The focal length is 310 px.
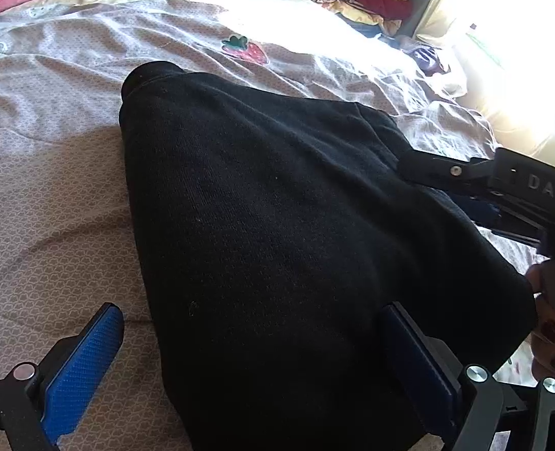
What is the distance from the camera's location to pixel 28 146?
0.163 metres

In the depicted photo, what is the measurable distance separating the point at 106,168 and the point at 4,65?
0.666 ft

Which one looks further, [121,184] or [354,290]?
[121,184]

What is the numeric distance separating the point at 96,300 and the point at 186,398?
69 mm

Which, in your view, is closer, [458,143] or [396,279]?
[396,279]

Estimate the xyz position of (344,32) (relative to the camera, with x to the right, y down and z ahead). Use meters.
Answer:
(0.175, -0.472, 0.661)

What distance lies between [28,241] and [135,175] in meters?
0.074

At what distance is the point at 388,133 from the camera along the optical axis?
202mm

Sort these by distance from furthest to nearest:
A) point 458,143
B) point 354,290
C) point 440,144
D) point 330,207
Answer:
point 458,143, point 440,144, point 330,207, point 354,290

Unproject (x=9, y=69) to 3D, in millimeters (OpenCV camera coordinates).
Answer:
(-254, -152, 193)

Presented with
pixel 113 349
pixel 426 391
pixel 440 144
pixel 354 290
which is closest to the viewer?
pixel 426 391

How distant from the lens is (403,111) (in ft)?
1.301

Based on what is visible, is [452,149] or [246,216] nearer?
[246,216]

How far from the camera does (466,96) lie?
57.30 inches

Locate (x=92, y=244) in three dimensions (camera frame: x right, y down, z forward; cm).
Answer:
(-9.5, 1.0, 14.3)

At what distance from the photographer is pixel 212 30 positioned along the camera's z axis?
350mm

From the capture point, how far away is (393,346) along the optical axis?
0.323 ft

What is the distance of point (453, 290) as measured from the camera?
13.5 centimetres

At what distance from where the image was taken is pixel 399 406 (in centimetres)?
9.9

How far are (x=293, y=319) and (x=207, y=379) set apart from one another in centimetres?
3.5

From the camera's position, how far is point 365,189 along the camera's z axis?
0.151m

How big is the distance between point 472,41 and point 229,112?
1.949m

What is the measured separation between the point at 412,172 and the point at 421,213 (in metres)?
0.026
